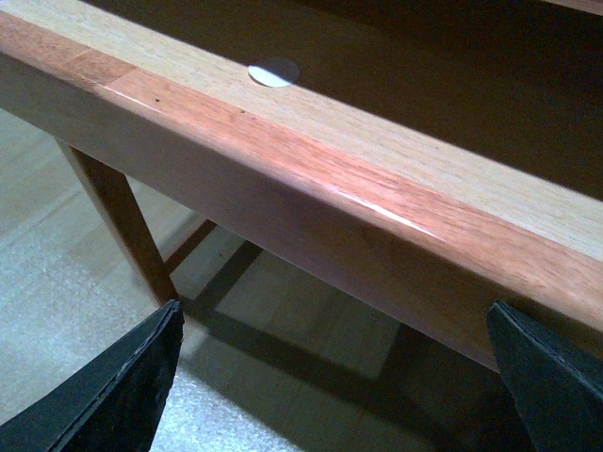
Would point [42, 383] be more than 0.5 m from the camera in this shot? Return a boolean.
Answer:
true
Give the depth of point [431, 264] relative to the camera. Reply in plain English.
Answer:
It's about 0.103 m away.
Is point [470, 261] out past 0.16 m from the camera? Return a boolean.
Answer:
false
How much farther from the camera is point [322, 218] than point [76, 433]? Reply in plain English.
Answer:
Depth difference is 0.055 m.
Quick one: depth of point [211, 272]? Reply in plain English.
Answer:
Its depth is about 0.856 m.
How far do you reckon point [76, 433] is from point [109, 35]? Reply in plain English.
Answer:
Just about 0.208 m.
